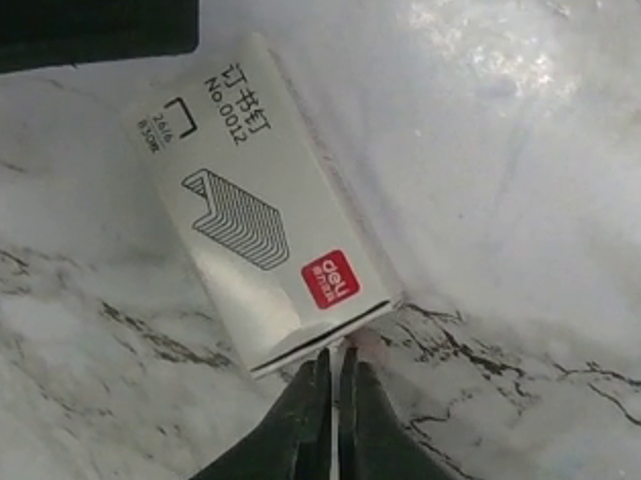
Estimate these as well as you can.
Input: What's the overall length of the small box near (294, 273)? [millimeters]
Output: Around 54 mm
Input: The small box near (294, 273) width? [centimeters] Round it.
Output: Around 3 cm
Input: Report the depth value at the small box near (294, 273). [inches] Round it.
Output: Around 6 in
